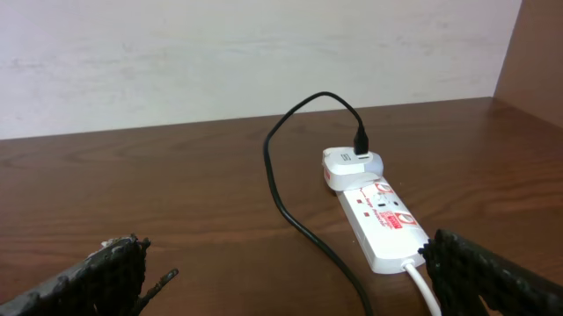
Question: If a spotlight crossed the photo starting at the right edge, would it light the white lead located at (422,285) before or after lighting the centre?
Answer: Before

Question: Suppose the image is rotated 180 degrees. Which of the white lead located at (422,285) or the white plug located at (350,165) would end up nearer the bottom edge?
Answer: The white plug

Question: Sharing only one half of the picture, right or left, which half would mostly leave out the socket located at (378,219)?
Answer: Left

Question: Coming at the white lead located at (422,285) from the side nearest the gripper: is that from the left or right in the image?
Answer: Left

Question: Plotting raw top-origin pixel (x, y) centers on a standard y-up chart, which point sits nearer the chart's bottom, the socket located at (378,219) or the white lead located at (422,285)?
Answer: The socket

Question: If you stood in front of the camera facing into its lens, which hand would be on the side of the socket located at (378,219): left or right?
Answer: Left

